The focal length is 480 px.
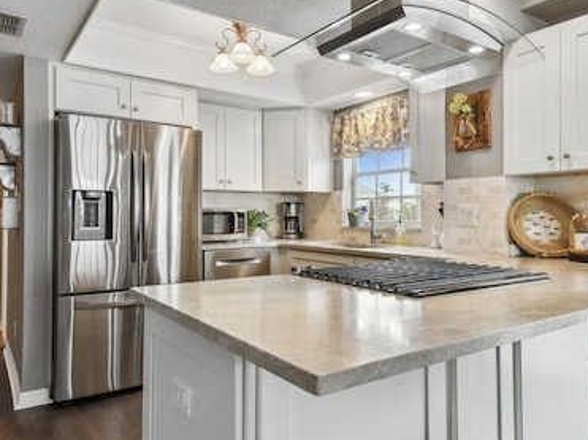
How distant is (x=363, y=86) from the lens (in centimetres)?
387

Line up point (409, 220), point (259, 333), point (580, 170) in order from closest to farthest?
point (259, 333) → point (580, 170) → point (409, 220)

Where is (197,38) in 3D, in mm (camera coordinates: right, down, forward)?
(-746, -1408, 3627)

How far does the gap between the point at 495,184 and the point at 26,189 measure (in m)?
2.98

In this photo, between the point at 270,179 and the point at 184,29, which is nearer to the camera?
the point at 184,29

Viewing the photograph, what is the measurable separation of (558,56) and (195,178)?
247cm

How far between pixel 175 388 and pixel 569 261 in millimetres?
2190

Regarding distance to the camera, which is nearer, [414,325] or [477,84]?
[414,325]

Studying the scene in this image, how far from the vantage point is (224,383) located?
3.65 feet

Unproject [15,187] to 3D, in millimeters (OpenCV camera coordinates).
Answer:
(-2110, -253, 3652)

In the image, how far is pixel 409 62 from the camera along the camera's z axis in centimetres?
190

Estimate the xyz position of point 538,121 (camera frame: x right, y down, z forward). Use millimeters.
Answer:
(1377, -561, 2630)

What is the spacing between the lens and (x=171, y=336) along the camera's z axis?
1394mm

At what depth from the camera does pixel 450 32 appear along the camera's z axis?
1610 millimetres

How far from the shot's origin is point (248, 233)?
4809 millimetres

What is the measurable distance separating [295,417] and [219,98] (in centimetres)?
353

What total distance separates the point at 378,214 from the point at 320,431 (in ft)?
10.9

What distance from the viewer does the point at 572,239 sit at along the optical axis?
2.57 meters

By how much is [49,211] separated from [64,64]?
994mm

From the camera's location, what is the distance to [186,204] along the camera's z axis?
3520 millimetres

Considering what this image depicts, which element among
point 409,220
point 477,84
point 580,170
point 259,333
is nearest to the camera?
point 259,333

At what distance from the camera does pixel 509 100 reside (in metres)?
2.77
